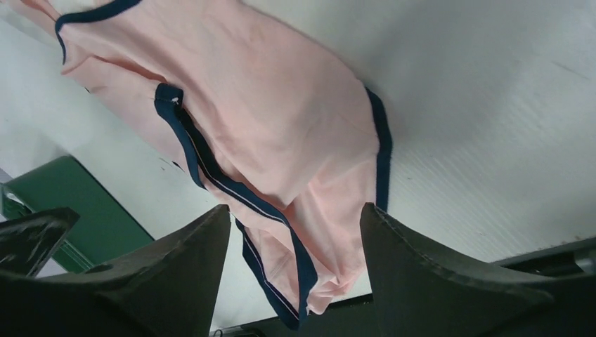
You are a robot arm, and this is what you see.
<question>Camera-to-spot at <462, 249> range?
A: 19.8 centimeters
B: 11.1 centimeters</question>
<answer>A</answer>
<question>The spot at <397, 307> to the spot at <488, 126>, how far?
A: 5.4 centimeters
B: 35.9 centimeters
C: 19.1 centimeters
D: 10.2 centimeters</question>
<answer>D</answer>
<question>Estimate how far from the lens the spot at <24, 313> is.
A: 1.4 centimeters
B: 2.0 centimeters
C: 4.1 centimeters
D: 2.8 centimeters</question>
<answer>C</answer>
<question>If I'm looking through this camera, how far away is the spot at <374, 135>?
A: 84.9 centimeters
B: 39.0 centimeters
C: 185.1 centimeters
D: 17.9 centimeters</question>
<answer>D</answer>
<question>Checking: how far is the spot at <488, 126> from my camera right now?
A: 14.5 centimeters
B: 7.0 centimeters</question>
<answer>A</answer>
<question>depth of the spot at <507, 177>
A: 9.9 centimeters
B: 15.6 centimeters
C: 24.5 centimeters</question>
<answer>B</answer>
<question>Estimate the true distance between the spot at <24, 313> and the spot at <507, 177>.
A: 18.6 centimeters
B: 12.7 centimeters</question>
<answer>A</answer>
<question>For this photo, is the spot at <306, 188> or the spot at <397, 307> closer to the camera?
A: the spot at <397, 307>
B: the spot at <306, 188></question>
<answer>A</answer>
